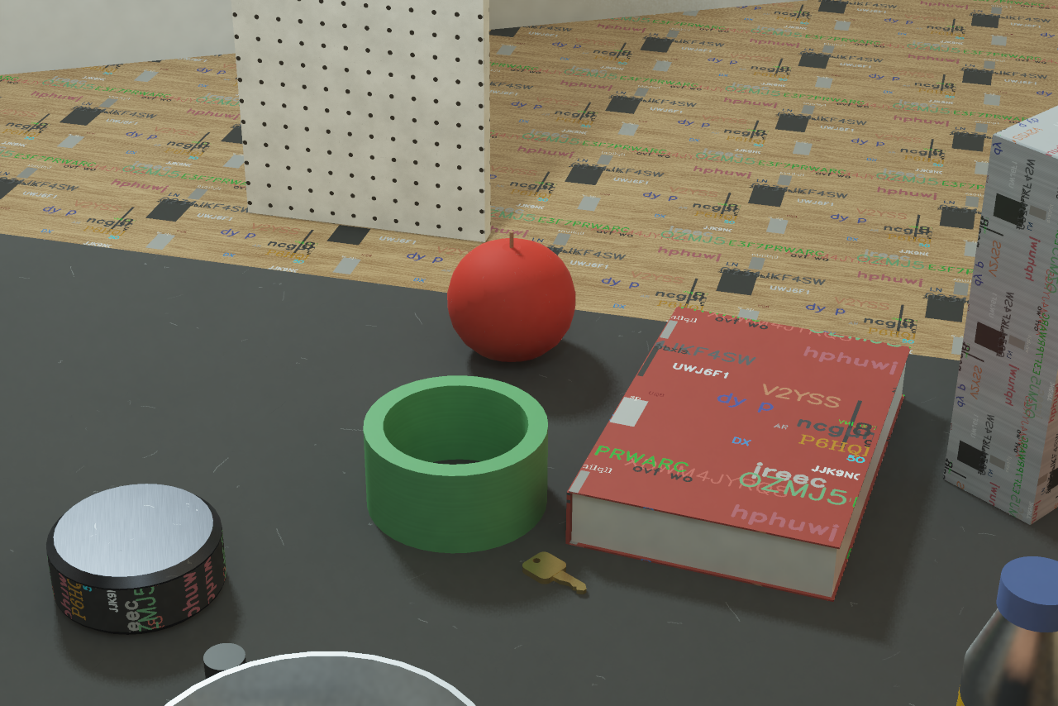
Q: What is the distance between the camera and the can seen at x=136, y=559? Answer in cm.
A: 88.6
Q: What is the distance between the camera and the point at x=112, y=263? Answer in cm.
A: 122.0
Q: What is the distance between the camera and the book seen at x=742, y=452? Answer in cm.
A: 97.1
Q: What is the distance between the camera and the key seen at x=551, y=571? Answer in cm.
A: 93.1
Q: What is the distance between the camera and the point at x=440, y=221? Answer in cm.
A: 320.4
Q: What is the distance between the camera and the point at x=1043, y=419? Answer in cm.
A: 94.1
